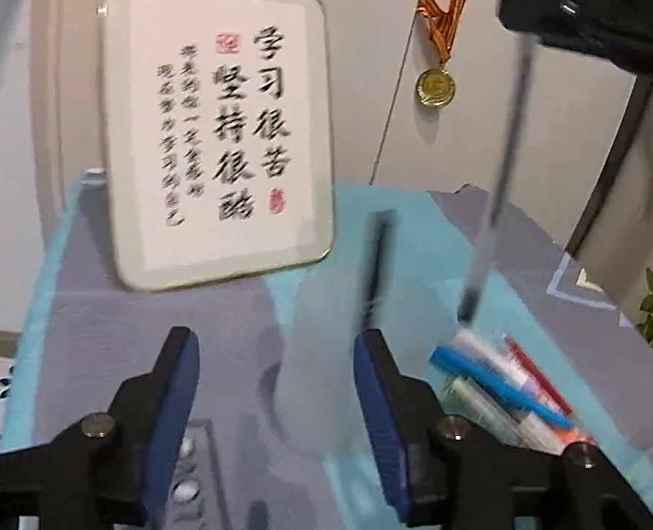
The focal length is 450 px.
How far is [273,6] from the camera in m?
0.33

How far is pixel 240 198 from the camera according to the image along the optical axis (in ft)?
1.13

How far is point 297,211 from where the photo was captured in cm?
37.8

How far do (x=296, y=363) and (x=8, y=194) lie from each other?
0.60 meters

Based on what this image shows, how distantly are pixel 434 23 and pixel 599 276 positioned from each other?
732 millimetres

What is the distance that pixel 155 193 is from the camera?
306 mm

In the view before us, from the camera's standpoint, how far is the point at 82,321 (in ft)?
0.91

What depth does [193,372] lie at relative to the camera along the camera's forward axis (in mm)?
108

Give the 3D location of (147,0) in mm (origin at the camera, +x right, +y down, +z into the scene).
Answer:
(-127, -191, 267)

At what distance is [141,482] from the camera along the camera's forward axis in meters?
0.06

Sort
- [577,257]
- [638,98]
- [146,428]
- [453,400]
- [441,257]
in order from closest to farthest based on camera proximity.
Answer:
[146,428] → [453,400] → [441,257] → [638,98] → [577,257]

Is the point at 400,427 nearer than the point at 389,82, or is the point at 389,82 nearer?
the point at 400,427

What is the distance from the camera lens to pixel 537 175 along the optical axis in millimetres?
823

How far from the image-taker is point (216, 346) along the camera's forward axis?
29.7 cm

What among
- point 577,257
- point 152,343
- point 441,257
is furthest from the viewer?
point 577,257

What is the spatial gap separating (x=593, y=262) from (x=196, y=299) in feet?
3.26

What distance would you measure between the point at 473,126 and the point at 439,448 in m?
0.75

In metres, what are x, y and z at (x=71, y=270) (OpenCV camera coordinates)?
(-0.198, 0.007, 0.312)

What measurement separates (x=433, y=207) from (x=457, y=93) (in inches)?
10.27

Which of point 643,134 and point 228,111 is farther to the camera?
point 643,134

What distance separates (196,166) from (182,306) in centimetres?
10.5

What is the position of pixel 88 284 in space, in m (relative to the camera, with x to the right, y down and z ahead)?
(-0.177, 0.017, 0.306)

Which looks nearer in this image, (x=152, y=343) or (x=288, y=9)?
(x=152, y=343)
